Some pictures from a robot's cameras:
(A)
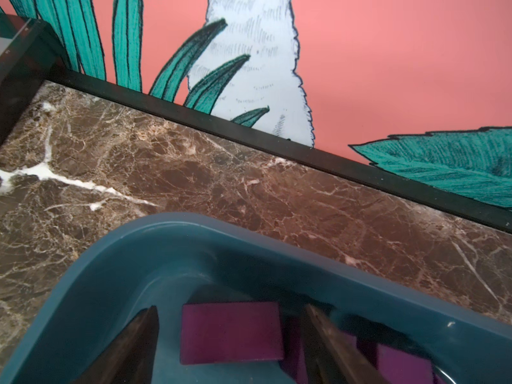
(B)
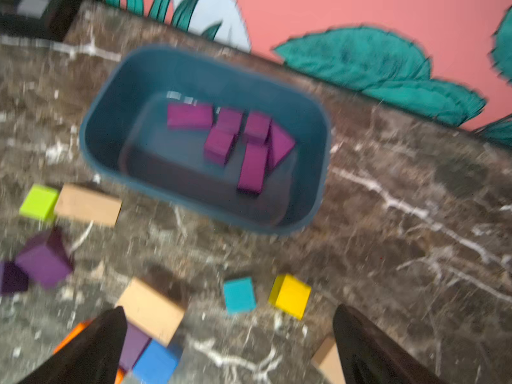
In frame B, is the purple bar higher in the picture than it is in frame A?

yes

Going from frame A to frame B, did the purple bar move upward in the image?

yes

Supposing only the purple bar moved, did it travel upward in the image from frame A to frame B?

yes

